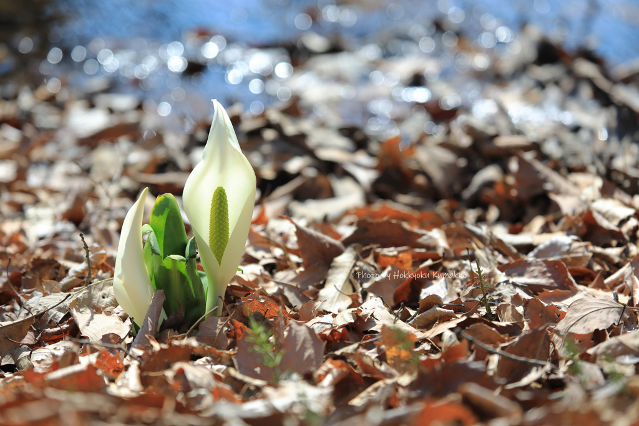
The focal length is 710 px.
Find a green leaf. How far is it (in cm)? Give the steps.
Location: (181, 287)
Edges: (167, 256), (196, 320)
Span in the image = sqrt((196 - 167)^2 + (320 - 256)^2) = 70 px
Actual span ≈ 5.0 cm
Distance = focal length * actual span / span in the image = 710 * 5.0 / 70 = 50.7 cm
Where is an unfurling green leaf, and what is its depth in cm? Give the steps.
Location: (173, 261)
Edges: (158, 196), (191, 323)
Span in the image = sqrt((191 - 158)^2 + (323 - 196)^2) = 131 px
Actual span ≈ 9.3 cm
Distance = focal length * actual span / span in the image = 710 * 9.3 / 131 = 50.4 cm
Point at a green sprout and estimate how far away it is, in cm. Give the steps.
Location: (265, 347)
Edges: (249, 314), (281, 379)
Span in the image = sqrt((281 - 249)^2 + (379 - 314)^2) = 72 px
Actual span ≈ 4.5 cm
Distance = focal length * actual span / span in the image = 710 * 4.5 / 72 = 44.4 cm
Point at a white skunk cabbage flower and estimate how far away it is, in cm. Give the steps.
Location: (220, 205)
Edges: (216, 314), (220, 105)
Span in the image = sqrt((220 - 216)^2 + (314 - 105)^2) = 209 px
Actual span ≈ 14.6 cm
Distance = focal length * actual span / span in the image = 710 * 14.6 / 209 = 49.6 cm
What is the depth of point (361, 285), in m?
0.61
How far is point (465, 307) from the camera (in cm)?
53.6
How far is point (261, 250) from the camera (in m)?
0.69
